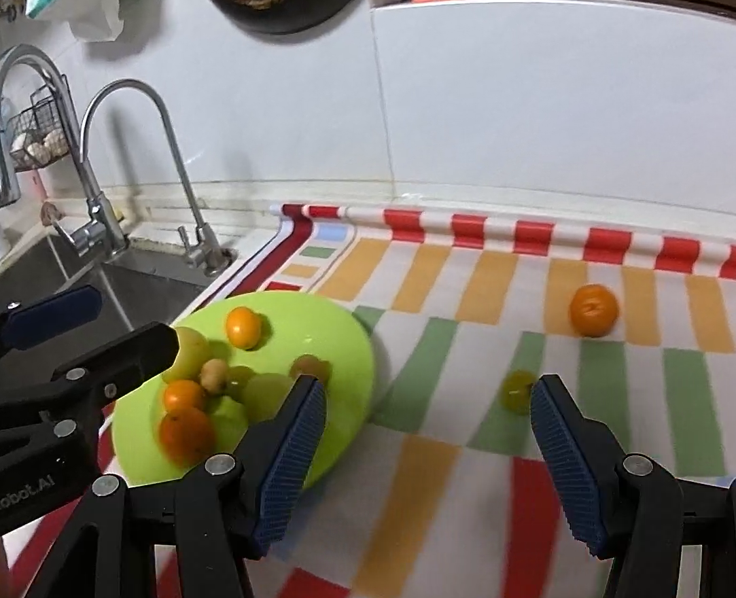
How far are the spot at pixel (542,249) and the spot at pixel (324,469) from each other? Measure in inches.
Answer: Approximately 11.5in
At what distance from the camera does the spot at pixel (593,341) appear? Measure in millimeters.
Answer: Approximately 291mm
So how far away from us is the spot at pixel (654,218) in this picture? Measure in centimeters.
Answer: Approximately 32.8cm
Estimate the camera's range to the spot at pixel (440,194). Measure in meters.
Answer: Approximately 0.424m
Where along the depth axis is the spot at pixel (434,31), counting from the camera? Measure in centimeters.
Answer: Approximately 31.8cm
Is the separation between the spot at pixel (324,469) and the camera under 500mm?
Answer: Yes
